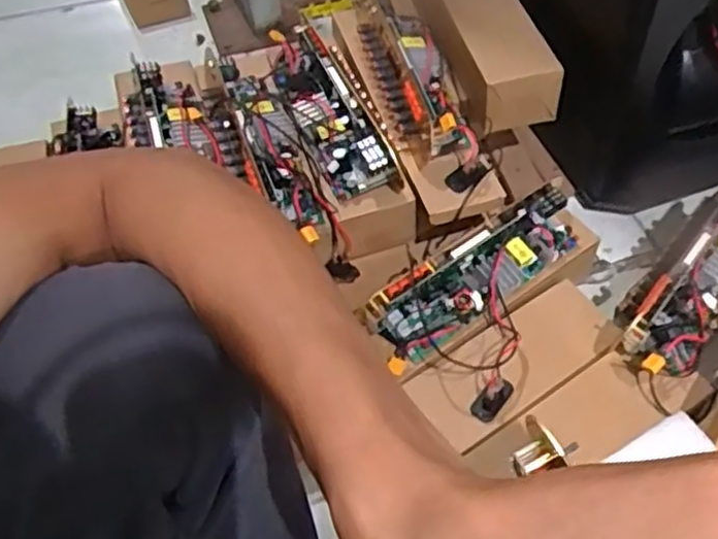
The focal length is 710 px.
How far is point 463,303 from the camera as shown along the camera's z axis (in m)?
0.74

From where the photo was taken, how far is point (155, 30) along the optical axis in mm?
1156

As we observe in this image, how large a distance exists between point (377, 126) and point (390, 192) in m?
0.07

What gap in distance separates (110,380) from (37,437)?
31 millimetres

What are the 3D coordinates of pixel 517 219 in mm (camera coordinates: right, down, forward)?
(169, -54, 748)

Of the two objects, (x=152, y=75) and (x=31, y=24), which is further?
(x=31, y=24)

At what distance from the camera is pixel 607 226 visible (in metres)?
0.90

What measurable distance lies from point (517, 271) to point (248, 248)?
0.51 meters

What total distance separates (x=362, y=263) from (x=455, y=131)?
7.07 inches

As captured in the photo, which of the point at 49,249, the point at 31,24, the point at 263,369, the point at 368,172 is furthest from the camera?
the point at 31,24

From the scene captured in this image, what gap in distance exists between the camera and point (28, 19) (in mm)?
1165

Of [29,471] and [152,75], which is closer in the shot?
[29,471]

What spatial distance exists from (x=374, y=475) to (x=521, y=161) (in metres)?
0.79

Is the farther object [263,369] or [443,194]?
[443,194]

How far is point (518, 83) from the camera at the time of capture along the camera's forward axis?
785 millimetres

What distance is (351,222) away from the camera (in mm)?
746

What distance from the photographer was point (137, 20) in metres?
1.18

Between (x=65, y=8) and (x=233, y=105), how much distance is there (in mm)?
593

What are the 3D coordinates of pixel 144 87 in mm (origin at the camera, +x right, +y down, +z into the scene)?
(-234, -201, 795)

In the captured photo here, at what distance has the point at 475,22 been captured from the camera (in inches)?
31.05

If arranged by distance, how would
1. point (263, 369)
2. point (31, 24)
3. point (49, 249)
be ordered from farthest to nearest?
1. point (31, 24)
2. point (49, 249)
3. point (263, 369)

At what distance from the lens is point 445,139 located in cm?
74.9

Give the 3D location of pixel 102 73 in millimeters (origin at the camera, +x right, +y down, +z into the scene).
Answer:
(-409, -315, 1161)
